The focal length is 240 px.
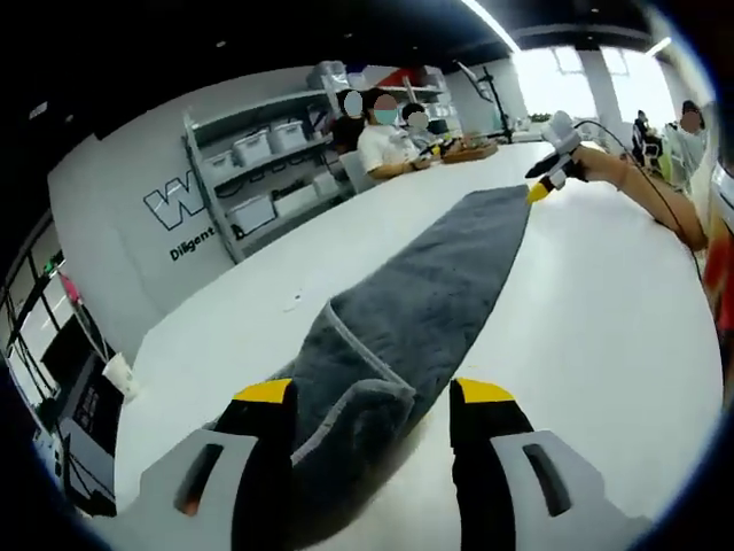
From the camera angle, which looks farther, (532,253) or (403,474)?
(532,253)

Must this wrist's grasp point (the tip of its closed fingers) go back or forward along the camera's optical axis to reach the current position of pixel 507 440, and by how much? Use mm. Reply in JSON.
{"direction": "back", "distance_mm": 68}

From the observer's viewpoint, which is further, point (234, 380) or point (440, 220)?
point (440, 220)

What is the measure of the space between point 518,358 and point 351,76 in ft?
11.19

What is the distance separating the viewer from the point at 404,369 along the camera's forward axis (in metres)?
0.19

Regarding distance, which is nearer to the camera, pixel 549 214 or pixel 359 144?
pixel 549 214

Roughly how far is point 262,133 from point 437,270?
2091mm

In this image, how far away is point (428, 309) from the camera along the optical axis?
247mm

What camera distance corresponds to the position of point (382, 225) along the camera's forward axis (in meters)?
0.59

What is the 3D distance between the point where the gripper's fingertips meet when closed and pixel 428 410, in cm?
7.5

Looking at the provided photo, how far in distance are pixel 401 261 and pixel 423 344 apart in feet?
0.59

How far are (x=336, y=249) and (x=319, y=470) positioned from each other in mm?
471

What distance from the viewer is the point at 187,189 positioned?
5.947 ft

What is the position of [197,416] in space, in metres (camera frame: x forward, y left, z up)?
(0.208, 0.219, -0.177)

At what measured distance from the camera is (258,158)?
175.2cm

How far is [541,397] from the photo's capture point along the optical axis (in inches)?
4.95

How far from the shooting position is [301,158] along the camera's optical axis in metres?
2.65

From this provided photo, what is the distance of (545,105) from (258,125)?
5351 millimetres

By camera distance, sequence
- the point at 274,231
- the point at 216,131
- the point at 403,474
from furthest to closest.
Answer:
the point at 274,231, the point at 216,131, the point at 403,474

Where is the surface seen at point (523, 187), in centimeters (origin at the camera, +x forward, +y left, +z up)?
(45.7, -35.0, 20.2)

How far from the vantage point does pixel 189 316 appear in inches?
21.67

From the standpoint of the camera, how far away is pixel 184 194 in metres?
1.80

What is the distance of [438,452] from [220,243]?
261.4cm

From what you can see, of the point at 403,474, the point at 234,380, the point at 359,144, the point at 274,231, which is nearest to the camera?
the point at 403,474

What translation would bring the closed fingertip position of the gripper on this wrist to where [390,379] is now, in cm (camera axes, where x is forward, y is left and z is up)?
(5.5, -1.7, -3.1)

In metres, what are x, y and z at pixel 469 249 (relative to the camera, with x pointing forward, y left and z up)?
(0.323, -0.138, 0.036)

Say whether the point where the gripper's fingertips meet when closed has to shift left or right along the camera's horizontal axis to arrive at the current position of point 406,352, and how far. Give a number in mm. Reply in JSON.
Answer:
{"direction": "right", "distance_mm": 33}
